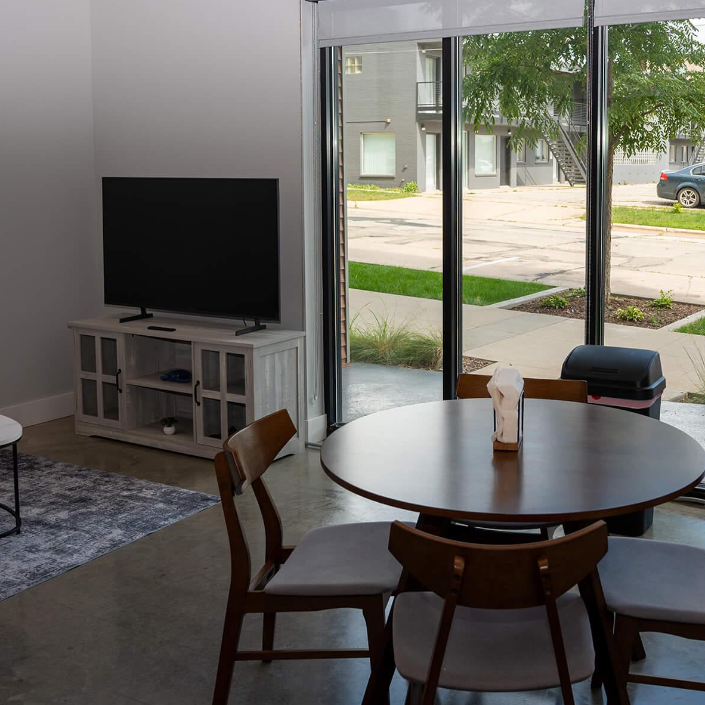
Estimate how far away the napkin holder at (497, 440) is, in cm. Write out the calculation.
Opposite edges: (521, 393), (520, 450)
Physical span ~ 16.6 cm
Span in the image = sqrt((521 - 520)**2 + (450 - 393)**2) = 57 px
Focal length ~ 910 px
Depth = focal length * physical span / span in the image = 910 * 16.6 / 57 = 265.0 cm
